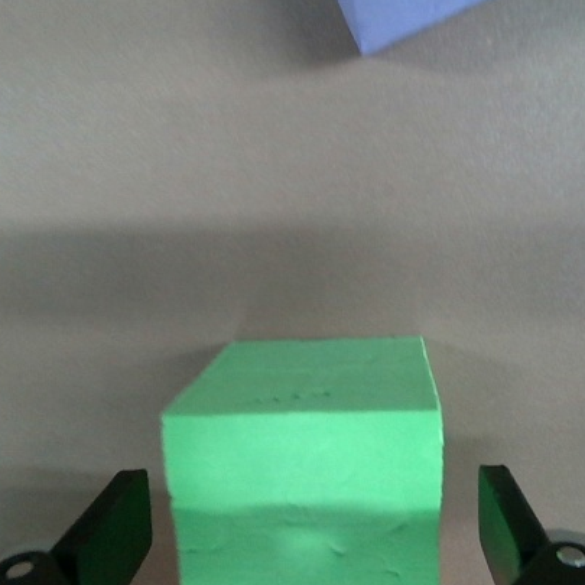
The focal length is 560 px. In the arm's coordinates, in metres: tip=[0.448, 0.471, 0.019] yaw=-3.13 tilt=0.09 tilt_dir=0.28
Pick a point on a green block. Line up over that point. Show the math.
Green block: pixel (302, 488)
Spot straight below the gripper: (314, 477)
Gap right in the image: about 0.004 m
Gap up in the image: about 0.020 m
Image right, in the arm's axes = (cos(yaw), sin(yaw)) = (cos(-3.13), sin(-3.13)) = (-1.000, -0.012)
Image up, in the arm's axes = (-sin(yaw), cos(yaw)) = (0.012, -1.000)
Move = gap right * image right + gap up * image up = 0.004 * (-1.000, -0.012) + 0.020 * (0.012, -1.000) = (-0.004, -0.020) m
New position = tip + move = (0.448, 0.471) + (-0.004, -0.020) = (0.444, 0.451) m
Distance to move = sqrt((-0.004)^2 + (-0.020)^2) = 0.02040 m
Lined up before the move (within 0.02 m)? 0.02040 >= 0.02, so no
